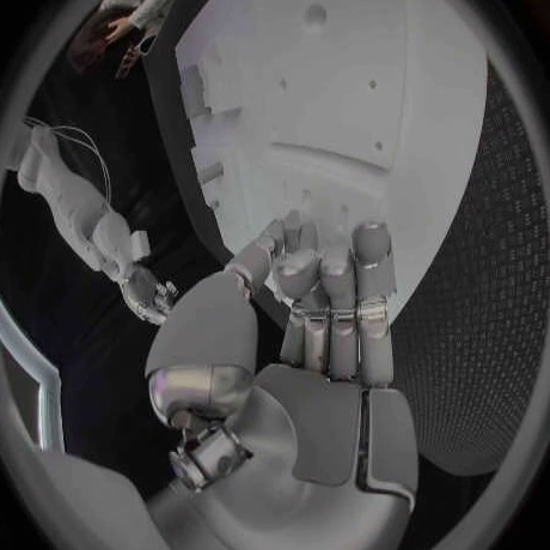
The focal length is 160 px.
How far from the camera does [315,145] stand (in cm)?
10.5

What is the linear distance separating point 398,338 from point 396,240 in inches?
3.85

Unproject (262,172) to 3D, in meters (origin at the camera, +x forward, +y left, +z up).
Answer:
(0.173, 0.014, 0.093)

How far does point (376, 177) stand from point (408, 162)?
24 mm

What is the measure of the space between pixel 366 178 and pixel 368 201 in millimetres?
13

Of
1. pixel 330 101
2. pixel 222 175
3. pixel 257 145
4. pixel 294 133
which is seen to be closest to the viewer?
pixel 330 101

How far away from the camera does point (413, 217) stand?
0.083 metres

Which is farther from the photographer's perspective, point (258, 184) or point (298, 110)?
point (258, 184)

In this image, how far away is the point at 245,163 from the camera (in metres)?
0.186

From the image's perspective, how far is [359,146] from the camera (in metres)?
0.083

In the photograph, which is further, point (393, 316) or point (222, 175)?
point (222, 175)

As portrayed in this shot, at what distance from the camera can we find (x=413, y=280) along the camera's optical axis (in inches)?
3.98

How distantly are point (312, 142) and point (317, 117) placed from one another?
1.6 centimetres

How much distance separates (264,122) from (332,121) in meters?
0.078

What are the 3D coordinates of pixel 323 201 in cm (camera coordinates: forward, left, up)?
(12.8, -4.1, 4.9)

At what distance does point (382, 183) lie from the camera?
0.090 m

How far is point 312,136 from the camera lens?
0.337 ft

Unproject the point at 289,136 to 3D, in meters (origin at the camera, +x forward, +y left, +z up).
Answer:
(0.117, -0.012, 0.092)

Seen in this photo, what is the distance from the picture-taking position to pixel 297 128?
0.355 ft

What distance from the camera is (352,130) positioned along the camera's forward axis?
0.081 m

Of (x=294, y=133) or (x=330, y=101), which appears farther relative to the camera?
(x=294, y=133)

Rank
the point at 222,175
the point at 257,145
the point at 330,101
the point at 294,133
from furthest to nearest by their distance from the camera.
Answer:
the point at 222,175, the point at 257,145, the point at 294,133, the point at 330,101

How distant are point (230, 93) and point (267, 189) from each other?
97 mm
